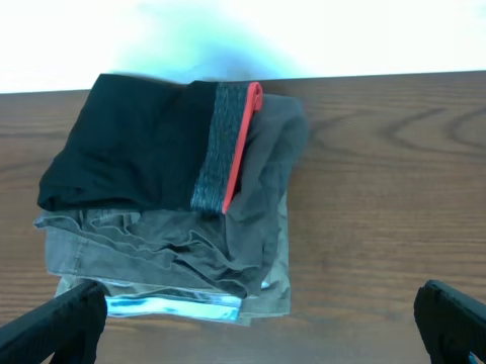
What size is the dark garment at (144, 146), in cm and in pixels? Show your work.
Real size ≈ 20.3 cm
Edge pixels: (67, 142), (242, 152)
Size in the image = sqrt((242 - 67)^2 + (152 - 142)^2) = 175 px
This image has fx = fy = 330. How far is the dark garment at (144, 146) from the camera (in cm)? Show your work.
Depth = focal length * real size / size in the image = 330 * 20.3 / 175 = 38.3 cm
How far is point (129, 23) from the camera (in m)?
0.400
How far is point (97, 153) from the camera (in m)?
0.368
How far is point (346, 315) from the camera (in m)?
0.394
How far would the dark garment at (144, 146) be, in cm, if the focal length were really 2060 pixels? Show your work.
Depth = focal length * real size / size in the image = 2060 * 20.3 / 175 = 239.0 cm
